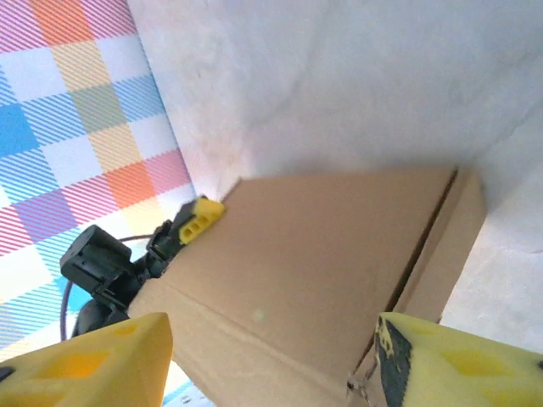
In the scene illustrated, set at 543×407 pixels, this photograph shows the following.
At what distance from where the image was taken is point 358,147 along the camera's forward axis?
315mm

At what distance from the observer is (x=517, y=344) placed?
26.1 cm

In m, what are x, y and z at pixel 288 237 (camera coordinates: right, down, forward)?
(0.017, 0.028, 0.285)

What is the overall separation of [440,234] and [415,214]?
22 mm

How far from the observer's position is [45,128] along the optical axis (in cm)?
65.5

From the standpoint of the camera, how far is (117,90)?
716mm

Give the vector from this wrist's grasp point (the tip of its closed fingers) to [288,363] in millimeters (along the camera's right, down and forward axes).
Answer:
(11, 59, 104)

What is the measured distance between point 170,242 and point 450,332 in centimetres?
35.4

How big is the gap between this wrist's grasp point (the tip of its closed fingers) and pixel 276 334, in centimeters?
13.4

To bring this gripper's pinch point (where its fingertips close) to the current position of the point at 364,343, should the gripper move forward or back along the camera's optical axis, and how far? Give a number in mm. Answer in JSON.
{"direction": "forward", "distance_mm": 85}

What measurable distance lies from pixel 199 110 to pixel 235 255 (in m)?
0.347

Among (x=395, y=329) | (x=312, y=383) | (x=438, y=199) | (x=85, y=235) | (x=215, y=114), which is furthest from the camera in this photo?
(x=215, y=114)

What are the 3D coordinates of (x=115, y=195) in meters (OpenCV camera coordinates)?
(-0.338, -0.021, 0.740)

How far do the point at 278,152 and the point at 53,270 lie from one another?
571 mm

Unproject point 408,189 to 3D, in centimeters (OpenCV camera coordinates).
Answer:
(10.1, -1.1, 23.9)

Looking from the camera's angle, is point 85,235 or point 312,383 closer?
point 312,383

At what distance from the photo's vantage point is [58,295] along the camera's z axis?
2.302 ft

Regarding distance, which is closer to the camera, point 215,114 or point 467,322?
point 467,322

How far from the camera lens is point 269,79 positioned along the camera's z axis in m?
0.385

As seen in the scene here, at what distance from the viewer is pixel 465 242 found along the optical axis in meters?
0.230

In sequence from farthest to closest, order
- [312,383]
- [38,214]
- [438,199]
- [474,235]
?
[38,214] → [474,235] → [438,199] → [312,383]

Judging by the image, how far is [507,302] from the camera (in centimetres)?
25.3

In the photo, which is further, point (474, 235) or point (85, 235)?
point (85, 235)

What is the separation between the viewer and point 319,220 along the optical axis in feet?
0.904

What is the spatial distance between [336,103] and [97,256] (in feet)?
1.071

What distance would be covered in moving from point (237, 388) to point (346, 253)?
0.112 metres

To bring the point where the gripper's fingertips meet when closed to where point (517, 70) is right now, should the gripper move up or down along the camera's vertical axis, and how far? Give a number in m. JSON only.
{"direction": "up", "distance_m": 0.113}
